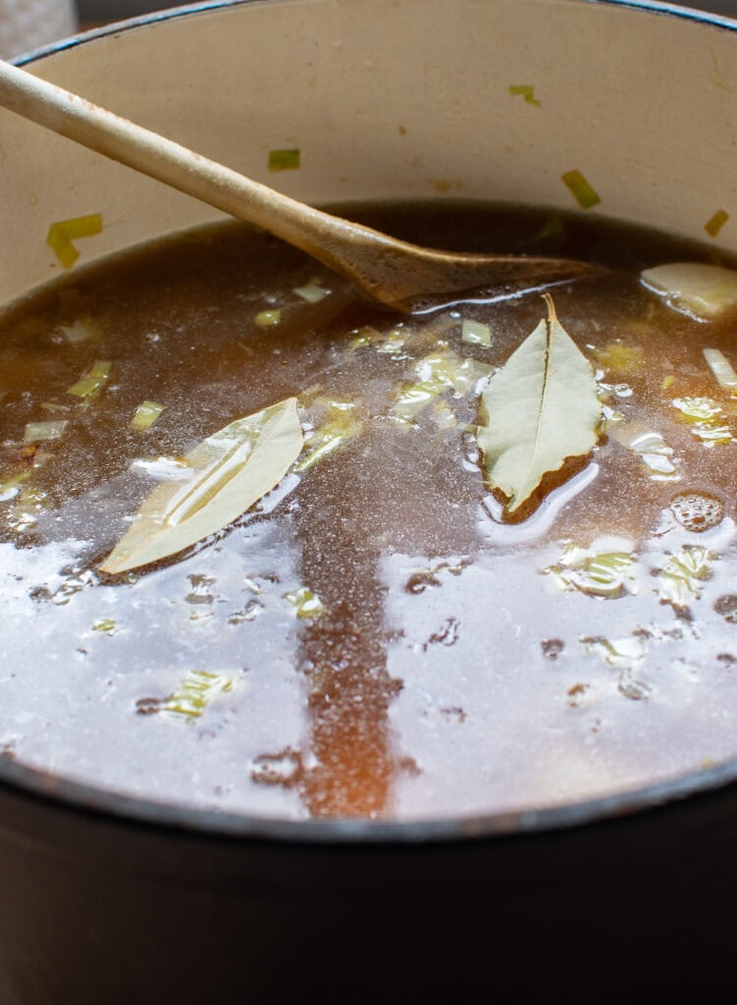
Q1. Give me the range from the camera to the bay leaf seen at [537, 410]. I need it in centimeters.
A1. 45.2

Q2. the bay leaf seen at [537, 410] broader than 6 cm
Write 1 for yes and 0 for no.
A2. 0

